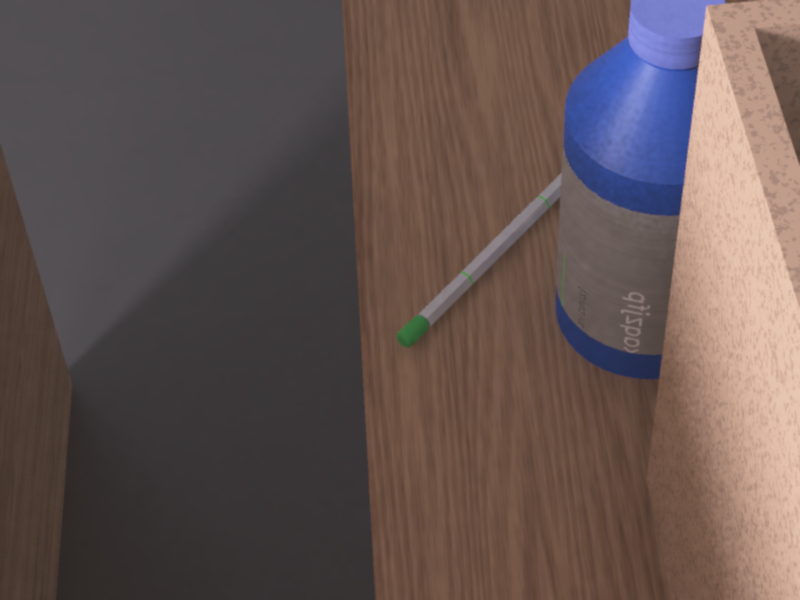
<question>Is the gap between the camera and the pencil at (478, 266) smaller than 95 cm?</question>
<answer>Yep.</answer>
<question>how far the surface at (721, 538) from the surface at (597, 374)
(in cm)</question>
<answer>Approximately 16.0 cm.</answer>
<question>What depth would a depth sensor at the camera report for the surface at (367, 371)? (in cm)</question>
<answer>Approximately 66.3 cm.</answer>
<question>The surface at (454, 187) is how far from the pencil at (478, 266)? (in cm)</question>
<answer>Approximately 5.0 cm.</answer>
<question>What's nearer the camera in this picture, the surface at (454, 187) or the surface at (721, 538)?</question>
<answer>The surface at (721, 538).</answer>
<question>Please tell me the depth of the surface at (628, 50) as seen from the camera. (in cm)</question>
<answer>Approximately 57.6 cm.</answer>
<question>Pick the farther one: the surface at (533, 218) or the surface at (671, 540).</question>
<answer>The surface at (533, 218).</answer>
